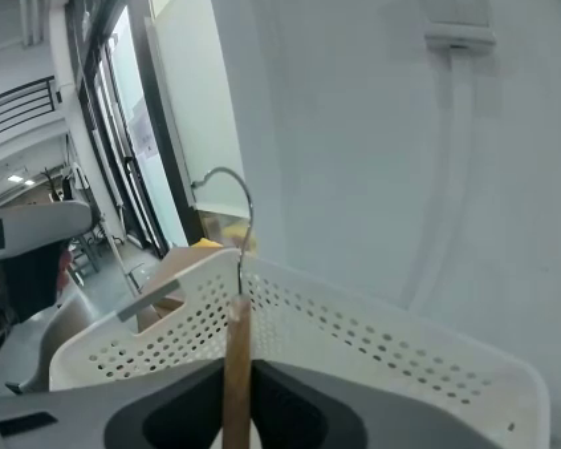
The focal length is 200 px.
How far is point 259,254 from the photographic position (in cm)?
50.2

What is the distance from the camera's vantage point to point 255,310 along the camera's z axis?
28.1cm

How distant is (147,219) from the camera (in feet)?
5.984

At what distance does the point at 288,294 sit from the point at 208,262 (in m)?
0.110

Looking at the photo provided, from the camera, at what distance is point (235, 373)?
80 millimetres

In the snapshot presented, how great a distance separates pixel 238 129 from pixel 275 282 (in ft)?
1.017

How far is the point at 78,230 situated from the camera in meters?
0.102

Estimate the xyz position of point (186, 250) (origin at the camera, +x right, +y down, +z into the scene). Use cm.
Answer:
(-29.6, 7.6, 58.2)

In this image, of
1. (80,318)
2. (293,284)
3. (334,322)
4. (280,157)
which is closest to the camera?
(334,322)

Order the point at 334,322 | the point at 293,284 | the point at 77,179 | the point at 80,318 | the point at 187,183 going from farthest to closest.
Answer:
the point at 77,179 → the point at 187,183 → the point at 80,318 → the point at 293,284 → the point at 334,322

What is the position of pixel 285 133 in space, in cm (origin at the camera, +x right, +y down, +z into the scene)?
(1.2, -15.8, 34.7)

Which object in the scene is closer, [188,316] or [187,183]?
[188,316]

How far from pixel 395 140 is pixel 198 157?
1078mm

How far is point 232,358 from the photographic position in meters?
0.084

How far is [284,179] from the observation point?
38.3cm

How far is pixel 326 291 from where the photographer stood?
0.192m

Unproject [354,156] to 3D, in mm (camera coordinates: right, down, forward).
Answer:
(113, -104, 303)

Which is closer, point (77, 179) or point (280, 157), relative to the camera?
point (280, 157)

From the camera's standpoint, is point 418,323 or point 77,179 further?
point 77,179

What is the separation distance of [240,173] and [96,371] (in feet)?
2.996

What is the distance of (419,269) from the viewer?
296 mm

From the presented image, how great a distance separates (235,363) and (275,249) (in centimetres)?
38.0

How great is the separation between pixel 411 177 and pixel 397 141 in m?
0.051
